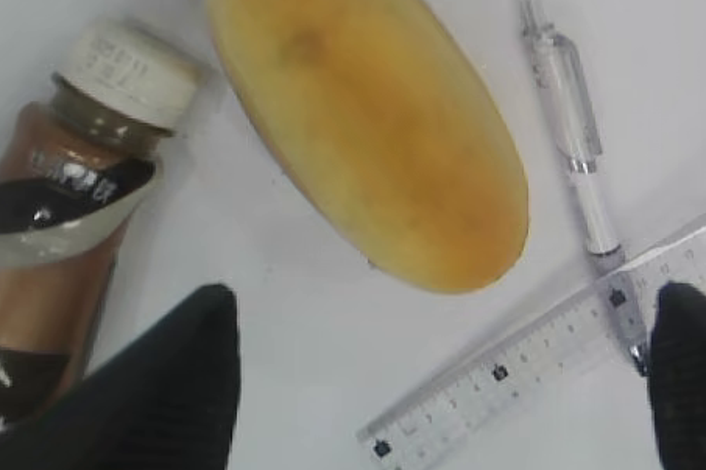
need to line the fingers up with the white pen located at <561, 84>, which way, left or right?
right

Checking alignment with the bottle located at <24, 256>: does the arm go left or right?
left

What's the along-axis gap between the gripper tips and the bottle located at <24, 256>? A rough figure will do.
6cm

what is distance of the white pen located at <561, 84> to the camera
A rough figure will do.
26cm

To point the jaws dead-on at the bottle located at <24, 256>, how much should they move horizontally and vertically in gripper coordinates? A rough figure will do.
left 10cm; down 2cm

